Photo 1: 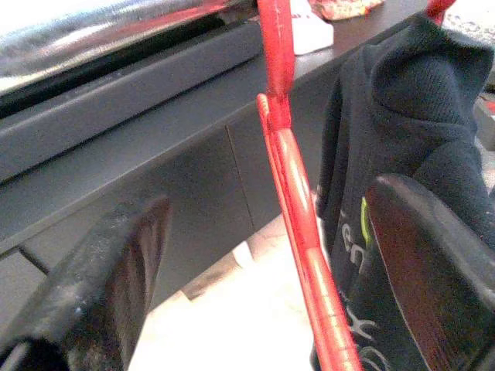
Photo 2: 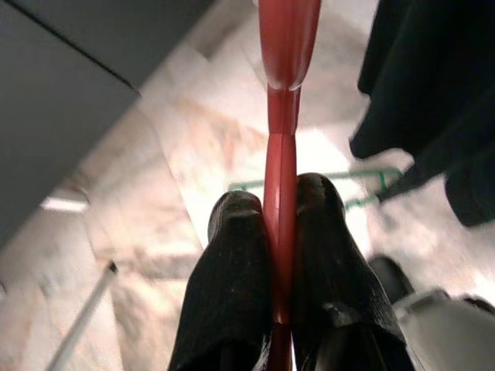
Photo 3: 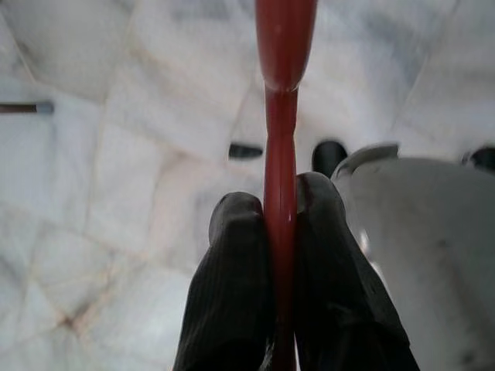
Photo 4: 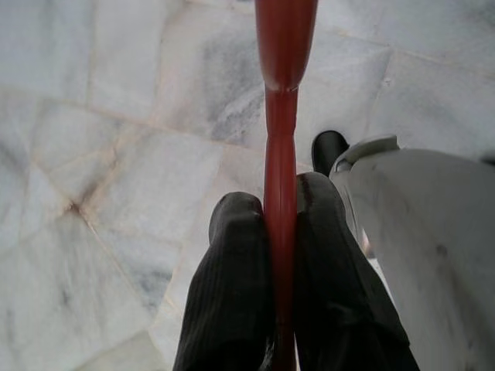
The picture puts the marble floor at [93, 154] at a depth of seventy centimetres.
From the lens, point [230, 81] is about sixty-three centimetres away.
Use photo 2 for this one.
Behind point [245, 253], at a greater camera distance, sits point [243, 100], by seventy-one centimetres.
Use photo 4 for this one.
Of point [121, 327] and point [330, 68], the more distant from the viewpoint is point [121, 327].
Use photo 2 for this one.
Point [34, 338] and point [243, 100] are eighty-eight centimetres apart.
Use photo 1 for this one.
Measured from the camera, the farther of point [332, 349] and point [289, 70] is point [289, 70].
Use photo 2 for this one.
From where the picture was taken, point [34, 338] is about eighty-seven centimetres away.
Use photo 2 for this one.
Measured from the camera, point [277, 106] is eight centimetres away.
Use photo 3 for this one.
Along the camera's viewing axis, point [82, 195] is seventy-two centimetres out.
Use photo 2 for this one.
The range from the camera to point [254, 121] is seventy-five centimetres.
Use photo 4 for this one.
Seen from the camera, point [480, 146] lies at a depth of fifty-eight centimetres.
